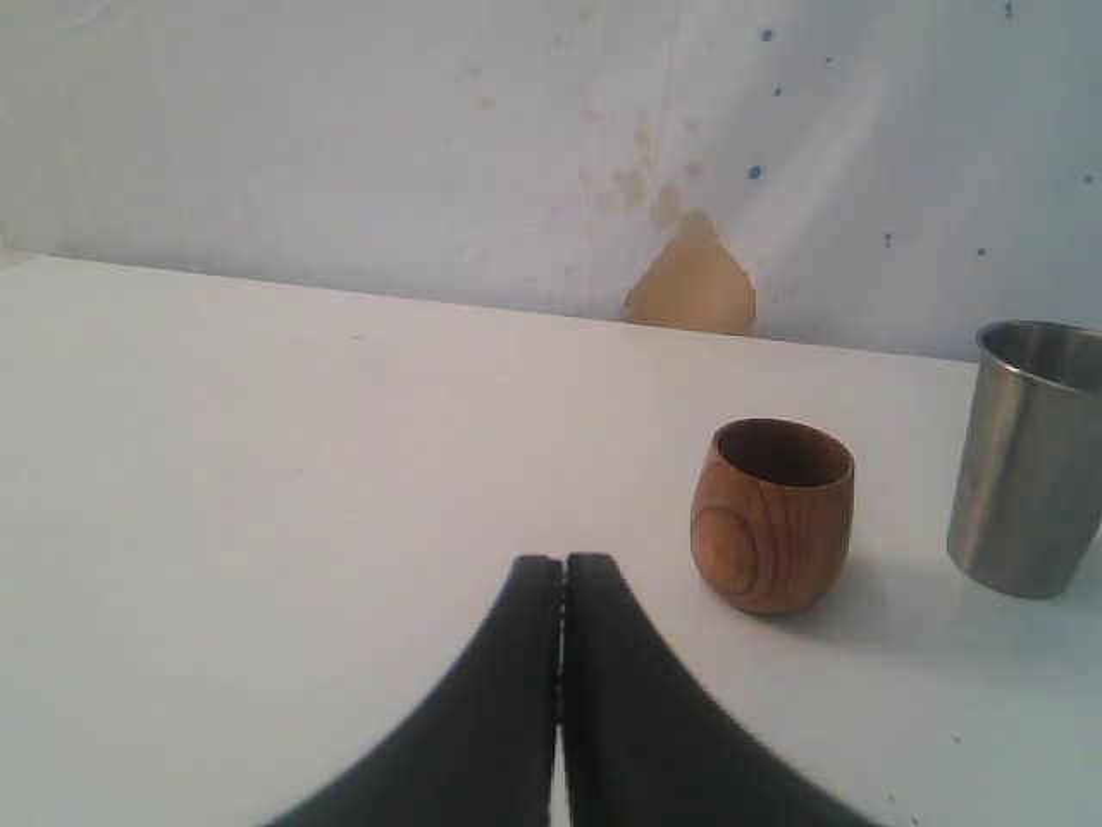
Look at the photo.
The physical width of the wooden cup comes out to 2 inches.
The estimated depth of the wooden cup from the camera is 12 inches.
